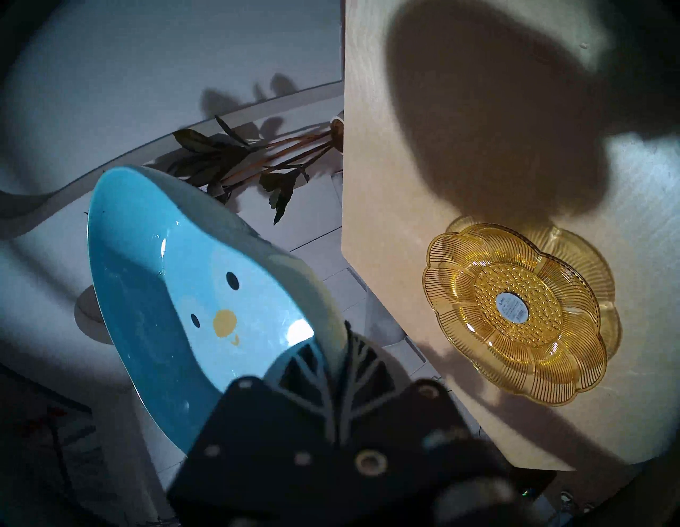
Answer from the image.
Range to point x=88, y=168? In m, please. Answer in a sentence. From where the picture was taken, point x=88, y=168 is about 1.03 metres away.
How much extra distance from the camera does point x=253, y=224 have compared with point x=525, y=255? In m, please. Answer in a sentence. In this image, point x=253, y=224 is behind point x=525, y=255 by roughly 1.69 metres.
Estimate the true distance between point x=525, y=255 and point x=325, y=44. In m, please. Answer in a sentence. In the real scene, point x=525, y=255 and point x=325, y=44 are separated by 1.59 metres, point to point.
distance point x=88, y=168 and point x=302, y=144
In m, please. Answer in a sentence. The direct distance between point x=88, y=168 and point x=302, y=144 works out to 1.08 metres.
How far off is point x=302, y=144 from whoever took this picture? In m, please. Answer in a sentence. The depth at point x=302, y=144 is 1.31 metres.
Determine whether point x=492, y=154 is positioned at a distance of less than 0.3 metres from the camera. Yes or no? yes
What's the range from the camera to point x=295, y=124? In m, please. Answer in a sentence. In this image, the depth of point x=295, y=124 is roughly 1.33 metres.
